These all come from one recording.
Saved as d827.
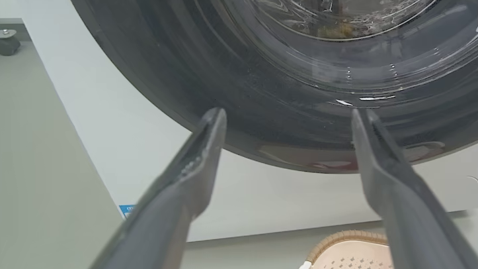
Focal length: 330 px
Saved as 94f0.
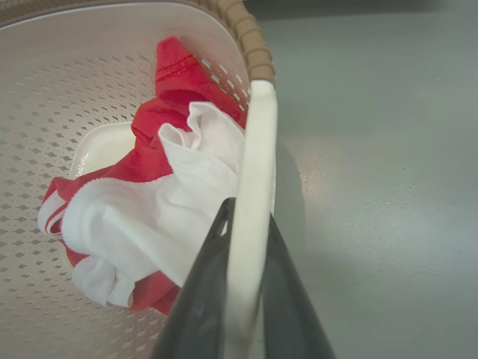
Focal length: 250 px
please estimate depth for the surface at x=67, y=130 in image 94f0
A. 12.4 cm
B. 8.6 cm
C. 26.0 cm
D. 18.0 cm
C
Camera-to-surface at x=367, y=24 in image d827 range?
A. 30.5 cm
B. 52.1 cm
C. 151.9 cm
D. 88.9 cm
A
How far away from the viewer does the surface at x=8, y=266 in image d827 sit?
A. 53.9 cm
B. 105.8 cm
A
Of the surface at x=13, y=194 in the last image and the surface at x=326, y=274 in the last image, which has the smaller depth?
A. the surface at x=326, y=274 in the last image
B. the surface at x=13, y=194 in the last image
A
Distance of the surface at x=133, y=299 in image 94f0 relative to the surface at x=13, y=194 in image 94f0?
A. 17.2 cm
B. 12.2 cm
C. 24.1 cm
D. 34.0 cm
A
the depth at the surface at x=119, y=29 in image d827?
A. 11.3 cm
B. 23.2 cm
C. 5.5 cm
B
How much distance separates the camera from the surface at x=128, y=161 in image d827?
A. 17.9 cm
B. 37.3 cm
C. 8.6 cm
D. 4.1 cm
B
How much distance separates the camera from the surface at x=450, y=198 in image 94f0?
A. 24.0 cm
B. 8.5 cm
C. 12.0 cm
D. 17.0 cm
D
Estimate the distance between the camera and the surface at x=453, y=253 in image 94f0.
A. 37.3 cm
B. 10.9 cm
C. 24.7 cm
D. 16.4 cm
D
